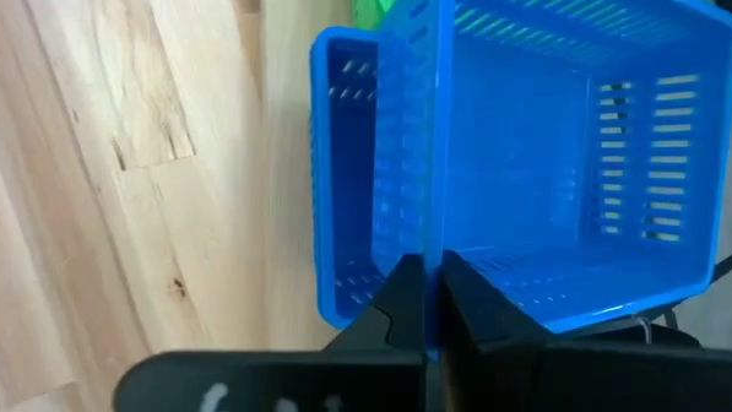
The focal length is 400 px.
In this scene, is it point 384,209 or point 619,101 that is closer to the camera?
point 384,209

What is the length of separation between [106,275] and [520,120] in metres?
0.241

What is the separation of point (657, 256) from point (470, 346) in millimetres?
207

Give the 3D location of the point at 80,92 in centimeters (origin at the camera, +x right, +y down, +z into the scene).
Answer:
(-15.6, -6.2, 21.8)

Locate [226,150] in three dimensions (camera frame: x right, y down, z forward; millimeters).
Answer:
(-86, -35, 247)

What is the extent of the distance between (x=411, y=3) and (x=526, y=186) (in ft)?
0.429

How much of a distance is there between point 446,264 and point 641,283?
14.5cm

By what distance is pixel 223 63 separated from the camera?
24.9 centimetres

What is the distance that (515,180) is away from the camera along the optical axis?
21.2cm

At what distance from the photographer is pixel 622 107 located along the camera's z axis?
22.3 centimetres

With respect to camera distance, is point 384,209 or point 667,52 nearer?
point 384,209

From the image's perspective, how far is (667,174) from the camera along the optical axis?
208mm

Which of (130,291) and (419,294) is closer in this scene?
(419,294)

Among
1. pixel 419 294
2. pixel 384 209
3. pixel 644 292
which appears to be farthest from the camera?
pixel 644 292

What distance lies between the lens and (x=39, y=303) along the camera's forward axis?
0.207 metres

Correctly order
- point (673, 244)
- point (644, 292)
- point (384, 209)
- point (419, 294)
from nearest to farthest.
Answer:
point (419, 294)
point (384, 209)
point (644, 292)
point (673, 244)

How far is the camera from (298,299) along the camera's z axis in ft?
0.702

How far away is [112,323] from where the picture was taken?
218 millimetres

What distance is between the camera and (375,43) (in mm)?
161

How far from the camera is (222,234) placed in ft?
0.797

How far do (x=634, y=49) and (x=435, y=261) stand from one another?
0.632 ft

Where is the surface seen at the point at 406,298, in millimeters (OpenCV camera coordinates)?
(8, 18, 76)

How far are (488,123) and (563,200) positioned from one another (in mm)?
70
